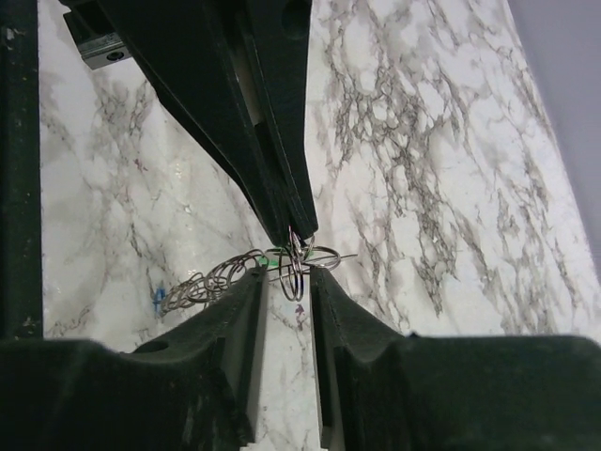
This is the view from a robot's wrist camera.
Range to the spot at (142, 101)?
1. 25 in 2. 14 in
=> 2.
Is it the case that the spot at (83, 309) is closer to the camera than the spot at (419, 24)?
1. No 2. Yes
=> 2.
Camera distance of the spot at (353, 107)?
1. 18 in 2. 10 in
=> 1.
Need depth of the spot at (135, 250) from the camera.
1. 12 in 2. 8 in
=> 1.
